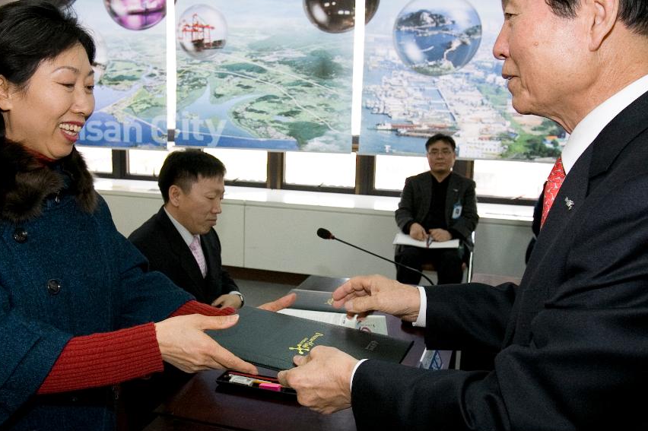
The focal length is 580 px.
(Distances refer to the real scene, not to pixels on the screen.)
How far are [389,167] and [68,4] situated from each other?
4.22 metres

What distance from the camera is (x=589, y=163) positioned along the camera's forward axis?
928 millimetres

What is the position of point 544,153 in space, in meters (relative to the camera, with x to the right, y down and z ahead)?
(1.80, -0.51, 4.71)

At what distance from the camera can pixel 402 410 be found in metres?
0.96

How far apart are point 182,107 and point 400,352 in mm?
4553

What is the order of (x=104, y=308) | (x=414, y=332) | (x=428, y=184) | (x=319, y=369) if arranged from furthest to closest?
(x=428, y=184) → (x=414, y=332) → (x=104, y=308) → (x=319, y=369)

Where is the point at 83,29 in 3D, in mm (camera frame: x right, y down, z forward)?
(-584, -453, 1378)

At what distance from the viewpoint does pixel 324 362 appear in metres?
1.12

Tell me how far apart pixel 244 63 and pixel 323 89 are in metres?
0.79

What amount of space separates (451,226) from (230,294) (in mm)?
2386

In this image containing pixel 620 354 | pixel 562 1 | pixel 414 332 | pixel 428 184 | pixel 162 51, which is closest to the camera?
pixel 620 354

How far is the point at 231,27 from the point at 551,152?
118 inches

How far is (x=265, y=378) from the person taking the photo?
1.62 m

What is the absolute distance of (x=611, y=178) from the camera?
860 mm

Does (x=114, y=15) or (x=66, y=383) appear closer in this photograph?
(x=66, y=383)

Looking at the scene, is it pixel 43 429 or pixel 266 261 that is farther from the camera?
pixel 266 261

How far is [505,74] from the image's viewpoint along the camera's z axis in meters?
1.12

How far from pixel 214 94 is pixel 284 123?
0.75m

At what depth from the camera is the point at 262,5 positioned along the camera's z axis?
16.8 feet

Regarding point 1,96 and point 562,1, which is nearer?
point 562,1

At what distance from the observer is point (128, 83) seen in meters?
5.63

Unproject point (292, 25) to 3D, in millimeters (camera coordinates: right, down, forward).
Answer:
(-282, -1696, 5073)

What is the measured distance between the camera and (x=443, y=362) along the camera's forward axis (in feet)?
7.36
